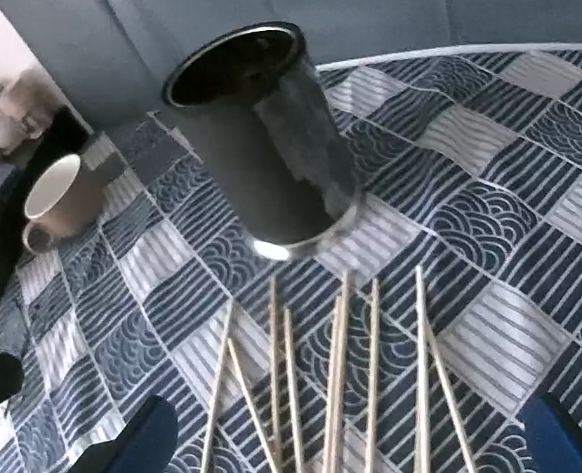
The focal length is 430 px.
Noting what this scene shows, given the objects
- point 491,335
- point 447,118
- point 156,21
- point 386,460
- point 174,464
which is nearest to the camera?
point 386,460

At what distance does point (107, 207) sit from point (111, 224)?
42 millimetres

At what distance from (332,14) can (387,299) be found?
345mm

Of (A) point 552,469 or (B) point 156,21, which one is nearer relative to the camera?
(A) point 552,469

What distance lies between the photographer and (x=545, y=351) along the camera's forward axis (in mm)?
243

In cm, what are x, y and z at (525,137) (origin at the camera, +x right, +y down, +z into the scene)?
(21.9, -9.9, 36.0)

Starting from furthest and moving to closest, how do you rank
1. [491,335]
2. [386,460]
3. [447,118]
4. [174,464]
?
[447,118]
[174,464]
[491,335]
[386,460]

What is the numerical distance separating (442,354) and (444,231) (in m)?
0.101

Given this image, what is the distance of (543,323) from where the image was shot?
256mm

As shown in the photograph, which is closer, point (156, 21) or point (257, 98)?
point (257, 98)

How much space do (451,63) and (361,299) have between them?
312 mm

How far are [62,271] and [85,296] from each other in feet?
0.259

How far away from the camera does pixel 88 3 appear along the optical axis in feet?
1.572

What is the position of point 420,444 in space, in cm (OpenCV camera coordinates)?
(8.0, 13.1, 24.2)

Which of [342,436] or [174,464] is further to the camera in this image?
[174,464]

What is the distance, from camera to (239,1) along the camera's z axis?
1.522 feet

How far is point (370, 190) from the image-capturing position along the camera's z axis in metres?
0.385

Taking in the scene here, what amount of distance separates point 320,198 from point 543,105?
0.260 metres

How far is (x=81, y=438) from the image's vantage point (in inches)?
13.19

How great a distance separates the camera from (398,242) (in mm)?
341

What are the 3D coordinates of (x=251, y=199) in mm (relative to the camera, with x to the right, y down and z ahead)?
(-30, -28, 323)

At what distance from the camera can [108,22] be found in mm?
506

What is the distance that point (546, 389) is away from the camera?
23.0 centimetres
